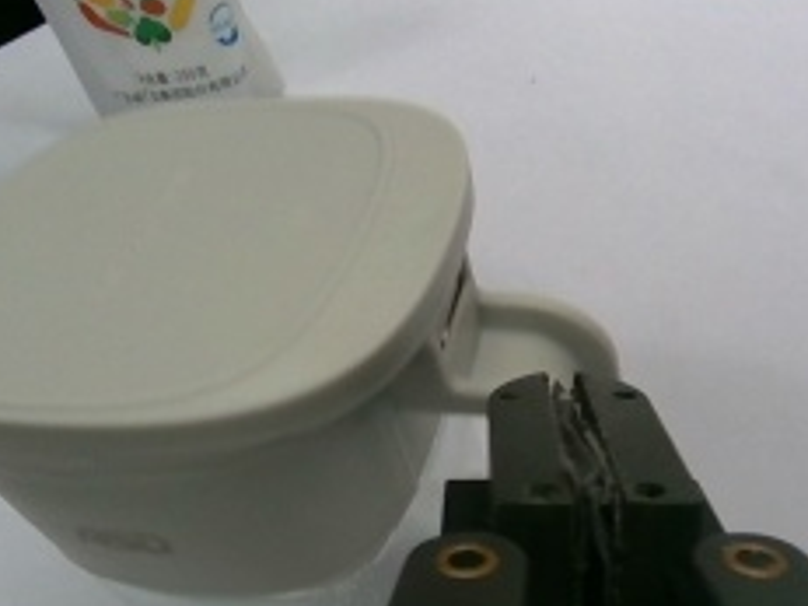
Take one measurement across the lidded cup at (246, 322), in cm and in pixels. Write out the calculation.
Physical size ≈ 9.1 cm
Endpoints: (14, 507), (467, 148)
Apparent size = √((467 − 14)² + (507 − 148)²) = 578 px
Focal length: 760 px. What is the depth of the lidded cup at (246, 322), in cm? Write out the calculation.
Distance from the camera = focal length × physical size / apparent size = 760 × 9.1 / 578 = 12.0 cm
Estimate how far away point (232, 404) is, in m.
0.096
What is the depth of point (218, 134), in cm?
13.9
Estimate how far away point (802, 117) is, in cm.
30.6
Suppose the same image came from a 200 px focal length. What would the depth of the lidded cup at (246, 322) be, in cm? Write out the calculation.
Distance from the camera = focal length × physical size / apparent size = 200 × 9.1 / 578 = 3.1 cm
